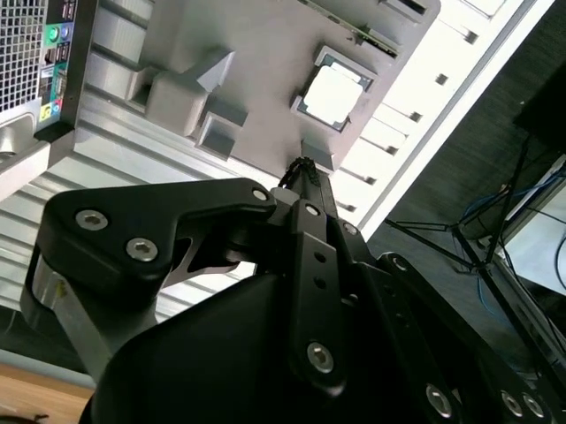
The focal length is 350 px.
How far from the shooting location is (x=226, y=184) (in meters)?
0.114

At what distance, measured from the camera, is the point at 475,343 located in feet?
0.318

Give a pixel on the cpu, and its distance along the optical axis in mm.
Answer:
(333, 96), 314 mm

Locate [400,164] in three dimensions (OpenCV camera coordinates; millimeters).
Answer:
(125, -47, 369)

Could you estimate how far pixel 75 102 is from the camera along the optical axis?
329 mm

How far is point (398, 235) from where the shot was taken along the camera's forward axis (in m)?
1.423

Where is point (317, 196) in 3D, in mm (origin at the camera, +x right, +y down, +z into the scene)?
(15, -5, 149)

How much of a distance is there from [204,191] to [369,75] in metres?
0.250

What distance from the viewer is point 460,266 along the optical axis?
4.906 ft

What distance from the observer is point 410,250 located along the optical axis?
4.796ft

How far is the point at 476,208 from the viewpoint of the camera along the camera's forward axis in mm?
1223

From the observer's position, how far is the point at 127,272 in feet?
0.231

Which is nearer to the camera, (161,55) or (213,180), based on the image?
(213,180)

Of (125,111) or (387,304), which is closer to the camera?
(387,304)

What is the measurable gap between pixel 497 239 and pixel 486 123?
410mm

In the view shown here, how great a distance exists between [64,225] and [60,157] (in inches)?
12.71

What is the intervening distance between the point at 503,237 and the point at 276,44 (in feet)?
4.155

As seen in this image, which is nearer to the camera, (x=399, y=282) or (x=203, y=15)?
(x=399, y=282)
